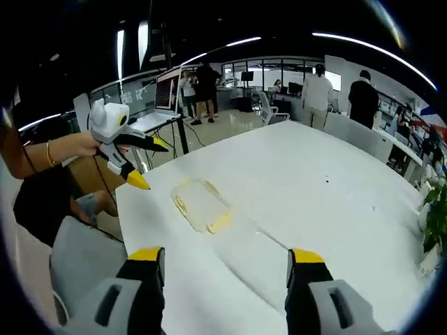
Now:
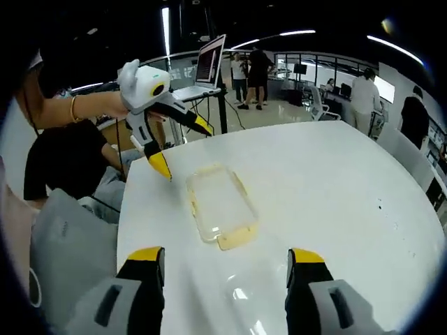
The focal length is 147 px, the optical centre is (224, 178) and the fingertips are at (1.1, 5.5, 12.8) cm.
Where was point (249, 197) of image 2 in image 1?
[223, 197]
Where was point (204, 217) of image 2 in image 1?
[192, 215]
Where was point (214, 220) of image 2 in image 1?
[200, 216]
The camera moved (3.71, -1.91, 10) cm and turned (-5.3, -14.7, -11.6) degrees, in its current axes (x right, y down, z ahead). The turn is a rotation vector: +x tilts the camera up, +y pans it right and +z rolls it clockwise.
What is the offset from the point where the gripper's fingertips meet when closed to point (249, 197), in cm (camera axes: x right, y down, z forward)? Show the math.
Same point in image 1: (223, 197)
Lens distortion: too large to triangulate
Depth ~ 28.5 cm
Right of the camera = (x - centre x) * depth / focal length = (249 - 224) * 28.5 / 147 = 4.8 cm
Down from the camera = (y - centre y) * depth / focal length = (197 - 178) * 28.5 / 147 = 3.7 cm
From the fingertips = (right, down, depth) - fingertips = (4.8, 3.7, 28.5) - (1.1, 5.5, 12.8) = (3.7, -1.8, 15.7) cm
Would closing now pinch that exact spot? no
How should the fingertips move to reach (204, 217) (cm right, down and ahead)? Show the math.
Same point in image 1: (192, 215)
Lens distortion: small
Corrected for the turn = (192, 215) rotated by (5.3, 14.7, 11.6) degrees = (225, 197)
Shift in x = 225 - 204 = 21 px
Pixels from centre = 225 - 224 = 1 px
Depth = (focal length * move right - pixels from centre * move ahead) / shift = (147 * 3.71 - 1 * 10) / 21 = (545.37 - 10) / 21 = 535.37 / 21 = 25.5 cm
Right of the camera ~ -3.7 cm
Down from the camera ~ 7.0 cm
From the fingertips = (right, down, depth) - fingertips = (-3.7, 7.0, 25.5) - (1.1, 5.5, 12.8) = (-4.8, 1.5, 12.7) cm
Would closing now pinch that exact spot? no
